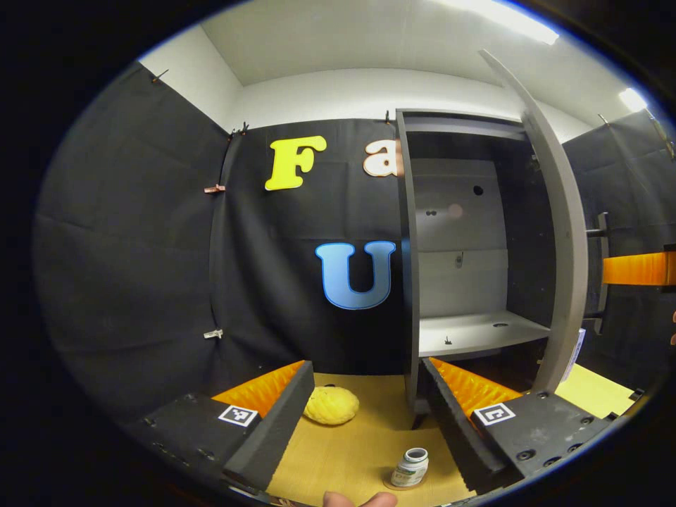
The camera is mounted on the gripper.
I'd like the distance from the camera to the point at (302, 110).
39.6 in

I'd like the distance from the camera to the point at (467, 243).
25.4 in

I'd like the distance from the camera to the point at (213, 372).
28.9 in

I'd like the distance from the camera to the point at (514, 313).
21.3 in

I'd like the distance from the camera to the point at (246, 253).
35.8 in

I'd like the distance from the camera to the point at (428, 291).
26.3 in

